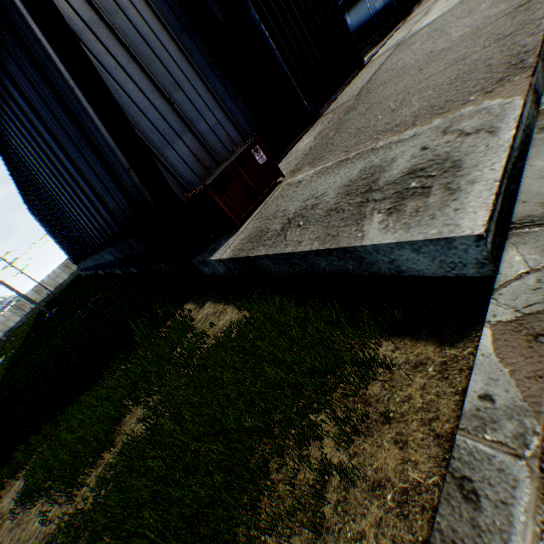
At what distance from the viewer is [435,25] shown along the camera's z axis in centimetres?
866

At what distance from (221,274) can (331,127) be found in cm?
511

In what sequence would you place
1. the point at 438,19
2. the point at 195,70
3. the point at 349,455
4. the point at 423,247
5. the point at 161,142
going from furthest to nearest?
the point at 438,19 → the point at 195,70 → the point at 161,142 → the point at 423,247 → the point at 349,455

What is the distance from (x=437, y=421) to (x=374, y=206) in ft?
7.69

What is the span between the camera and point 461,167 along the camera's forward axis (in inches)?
112

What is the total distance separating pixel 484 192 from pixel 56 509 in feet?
23.1

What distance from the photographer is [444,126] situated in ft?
12.1

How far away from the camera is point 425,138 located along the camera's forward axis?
3.79m

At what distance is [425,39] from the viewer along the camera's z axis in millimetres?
8102

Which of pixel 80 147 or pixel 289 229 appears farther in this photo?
pixel 80 147

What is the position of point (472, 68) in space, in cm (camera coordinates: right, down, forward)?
(329, -335, 448)

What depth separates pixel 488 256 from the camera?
7.34 ft

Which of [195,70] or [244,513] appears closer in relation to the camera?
[244,513]

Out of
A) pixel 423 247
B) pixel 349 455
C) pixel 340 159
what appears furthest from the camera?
pixel 340 159

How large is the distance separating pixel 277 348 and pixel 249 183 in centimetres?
421

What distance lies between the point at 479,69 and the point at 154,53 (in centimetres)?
691

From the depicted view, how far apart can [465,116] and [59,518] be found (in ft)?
25.6

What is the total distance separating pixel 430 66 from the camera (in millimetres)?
5930

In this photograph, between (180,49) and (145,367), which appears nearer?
(145,367)

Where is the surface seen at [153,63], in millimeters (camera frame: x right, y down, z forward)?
(-2880, -5068, 6605)

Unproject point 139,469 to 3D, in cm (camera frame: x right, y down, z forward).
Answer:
(-165, 246, 339)

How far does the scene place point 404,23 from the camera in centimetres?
1348

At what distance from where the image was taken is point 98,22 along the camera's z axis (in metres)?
5.91
